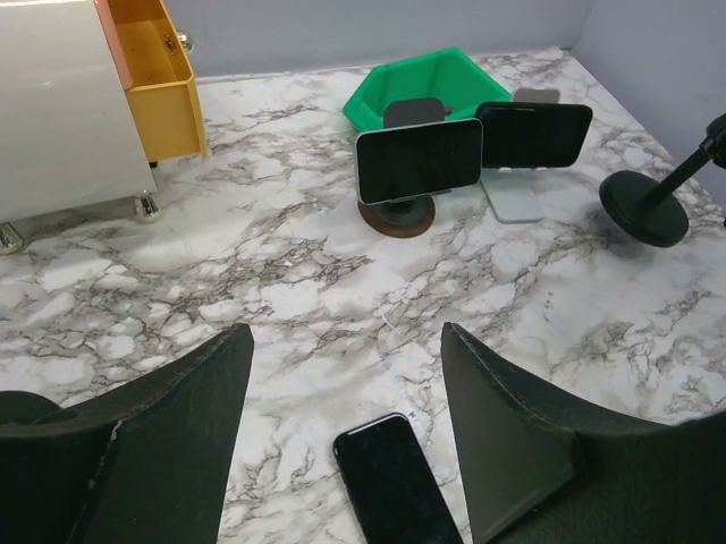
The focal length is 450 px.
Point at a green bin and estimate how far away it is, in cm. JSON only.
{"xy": [445, 74], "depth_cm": 61.3}
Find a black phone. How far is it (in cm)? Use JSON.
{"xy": [399, 504], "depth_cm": 35.6}
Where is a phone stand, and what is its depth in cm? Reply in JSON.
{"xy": [406, 218], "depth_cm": 51.8}
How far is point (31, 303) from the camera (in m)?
0.39
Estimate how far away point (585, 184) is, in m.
0.62
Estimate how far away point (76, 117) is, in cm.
30.6
